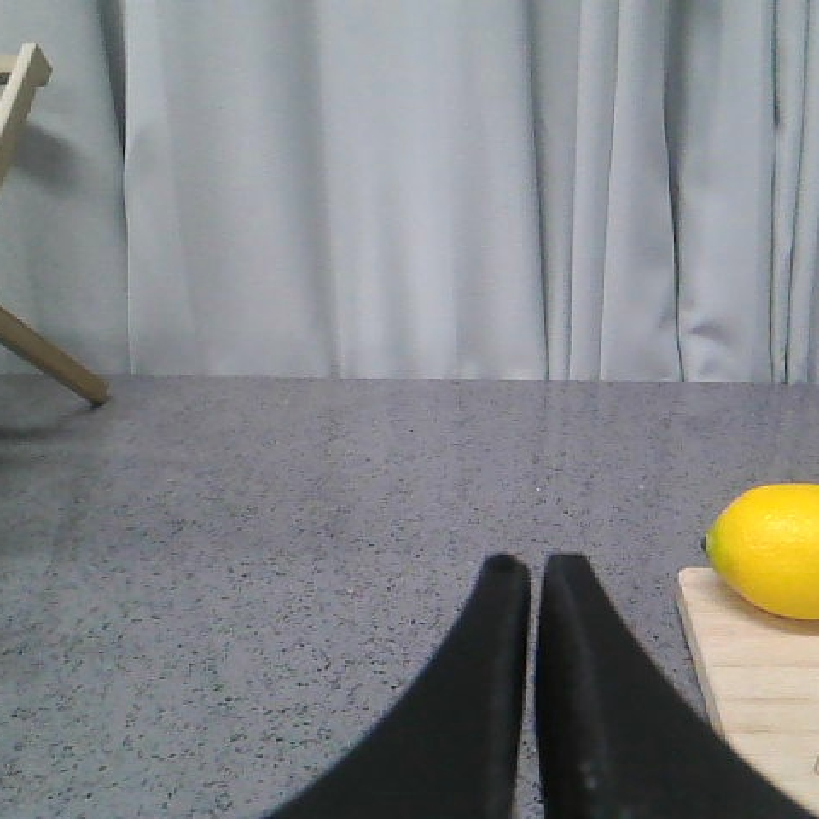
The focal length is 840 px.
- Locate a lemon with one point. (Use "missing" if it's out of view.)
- (802, 548)
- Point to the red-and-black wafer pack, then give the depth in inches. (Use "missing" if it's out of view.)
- missing
